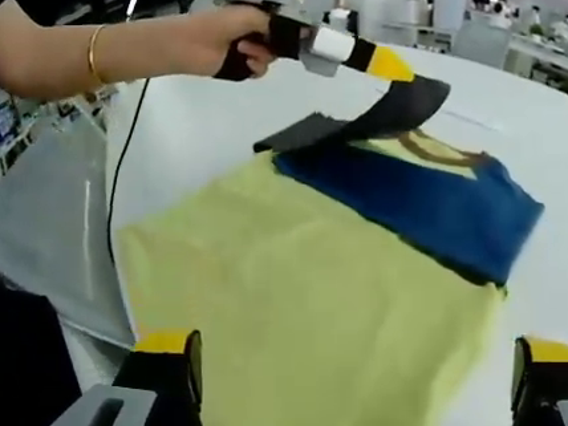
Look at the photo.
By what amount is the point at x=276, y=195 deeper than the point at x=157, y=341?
22.8 centimeters

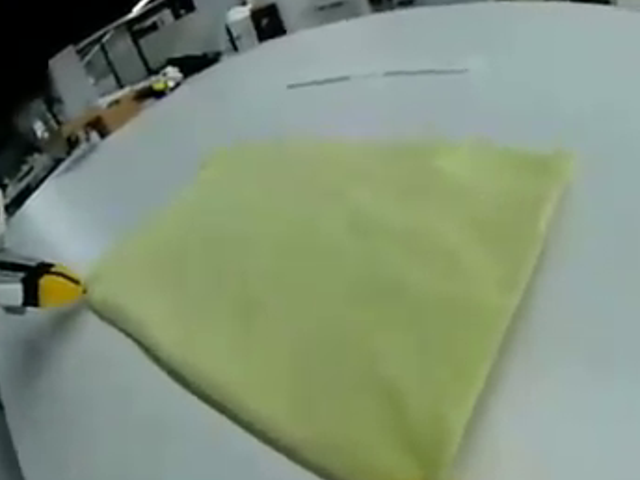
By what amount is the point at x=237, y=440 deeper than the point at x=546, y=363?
3.2 centimeters

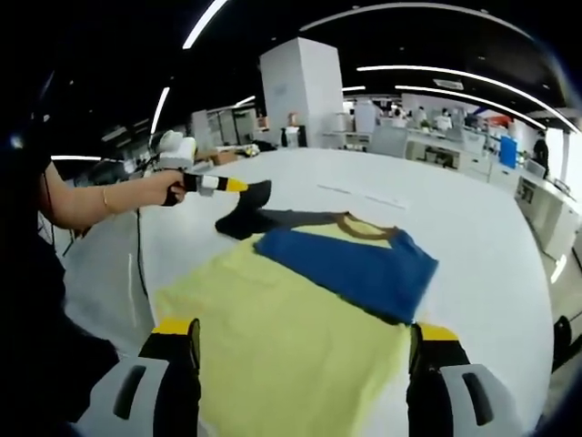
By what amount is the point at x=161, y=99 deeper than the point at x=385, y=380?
277.7 centimeters

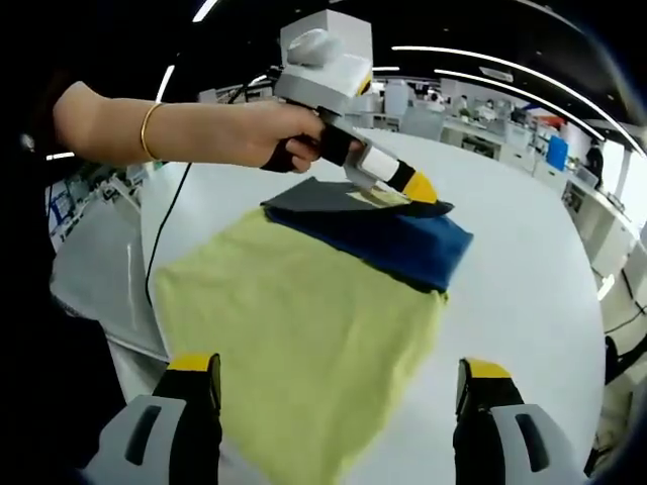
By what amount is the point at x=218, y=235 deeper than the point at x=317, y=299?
10.1 centimeters

